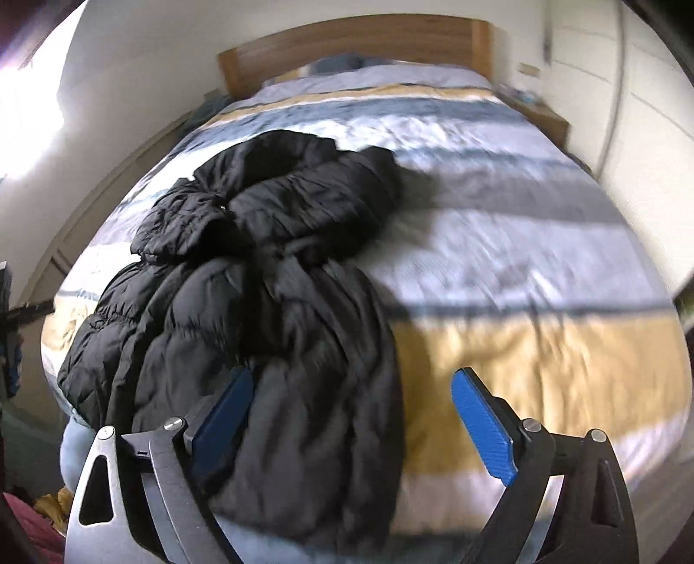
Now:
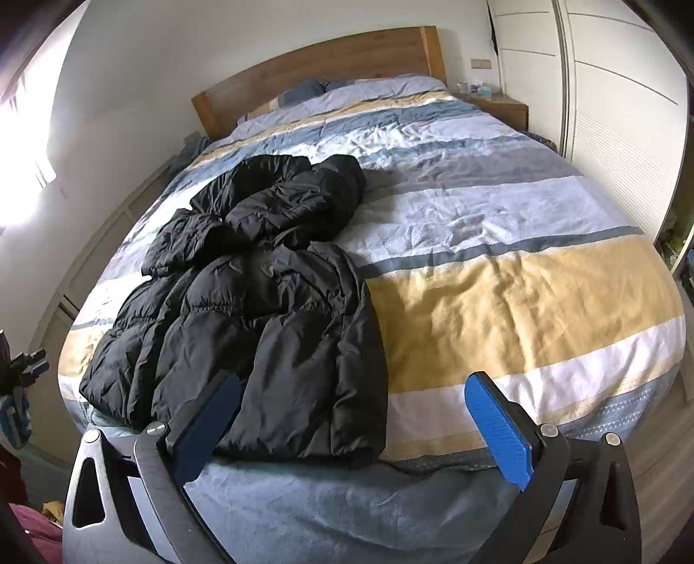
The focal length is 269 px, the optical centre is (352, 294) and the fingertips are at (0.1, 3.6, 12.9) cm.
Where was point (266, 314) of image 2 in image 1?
[267, 354]
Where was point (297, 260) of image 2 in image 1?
[313, 291]
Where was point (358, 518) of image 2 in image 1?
out of view
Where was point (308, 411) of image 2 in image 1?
[315, 512]
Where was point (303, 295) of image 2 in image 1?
[314, 338]
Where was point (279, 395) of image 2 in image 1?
[281, 483]
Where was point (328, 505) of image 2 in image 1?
out of view
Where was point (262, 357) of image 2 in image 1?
[260, 425]
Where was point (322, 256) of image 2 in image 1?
[342, 286]
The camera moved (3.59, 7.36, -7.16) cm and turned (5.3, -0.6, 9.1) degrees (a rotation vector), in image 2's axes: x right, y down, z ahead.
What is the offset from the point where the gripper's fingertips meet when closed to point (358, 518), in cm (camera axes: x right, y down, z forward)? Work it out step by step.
In image 1: out of view, so can't triangulate
Estimated depth ≈ 17.3 cm
Right of the camera ≈ 0.6 cm
Down from the camera ≈ 19.4 cm
From the fingertips = (right, down, depth) - fingertips = (0.6, 19.4, 17.3) - (0.1, 3.6, 12.9) = (0.5, 15.8, 4.4) cm
Between the fingers? no
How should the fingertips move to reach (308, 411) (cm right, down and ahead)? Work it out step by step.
In image 1: (315, 512)
Lens distortion: too large to triangulate
Estimated depth ≈ 21.3 cm
Right of the camera ≈ -3.7 cm
Down from the camera ≈ 10.0 cm
From the fingertips = (right, down, depth) - fingertips = (-3.7, 10.0, 21.3) - (0.1, 3.6, 12.9) = (-3.8, 6.4, 8.4) cm
Between the fingers? no
